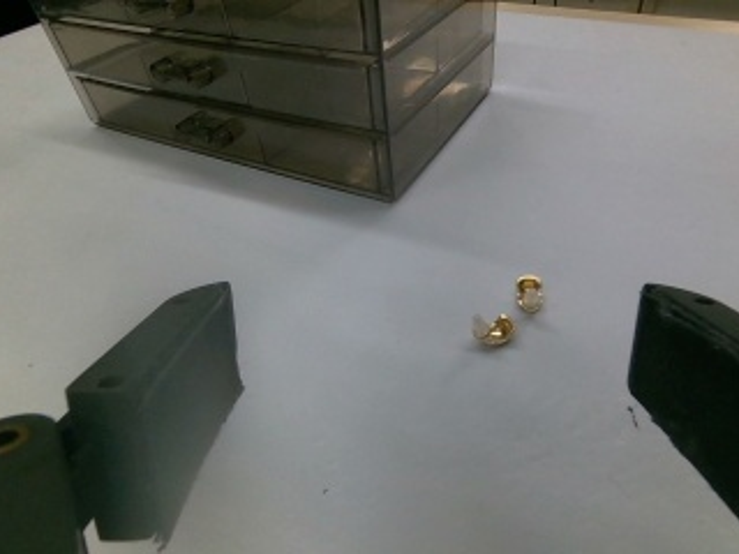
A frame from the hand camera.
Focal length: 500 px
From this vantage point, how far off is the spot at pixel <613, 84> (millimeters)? 304
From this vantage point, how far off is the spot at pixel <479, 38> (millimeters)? 270
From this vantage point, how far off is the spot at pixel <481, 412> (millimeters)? 161
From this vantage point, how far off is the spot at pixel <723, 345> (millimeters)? 73
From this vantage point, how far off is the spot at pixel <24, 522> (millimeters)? 48
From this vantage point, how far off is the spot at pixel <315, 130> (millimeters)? 235
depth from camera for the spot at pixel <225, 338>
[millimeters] 92
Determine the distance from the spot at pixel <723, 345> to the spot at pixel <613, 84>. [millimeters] 283
